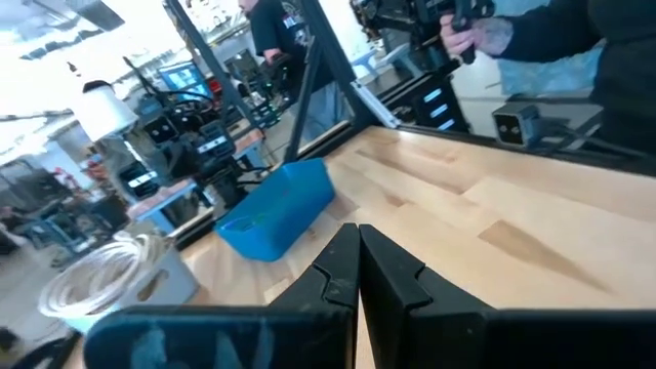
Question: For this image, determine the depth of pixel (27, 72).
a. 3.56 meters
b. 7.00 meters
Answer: a

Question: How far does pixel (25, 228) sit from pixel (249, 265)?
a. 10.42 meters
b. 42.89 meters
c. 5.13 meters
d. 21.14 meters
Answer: c

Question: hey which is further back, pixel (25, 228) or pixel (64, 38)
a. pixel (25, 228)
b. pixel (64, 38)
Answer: a

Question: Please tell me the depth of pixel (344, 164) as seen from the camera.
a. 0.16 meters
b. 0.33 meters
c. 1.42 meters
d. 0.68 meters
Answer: d

